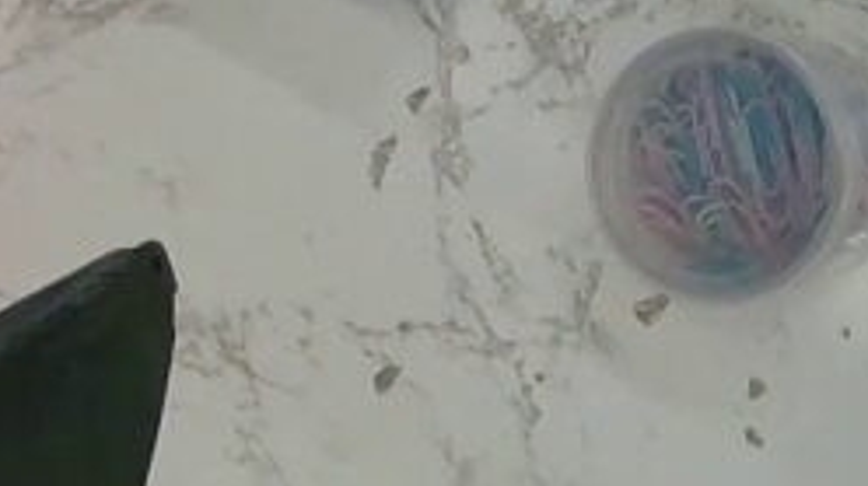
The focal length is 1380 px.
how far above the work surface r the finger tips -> The tips are 19.1 cm up.
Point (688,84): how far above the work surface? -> It's 4.8 cm up.
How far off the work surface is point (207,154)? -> Its height is 0.0 cm.
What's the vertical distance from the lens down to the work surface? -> It's 32.3 cm up.
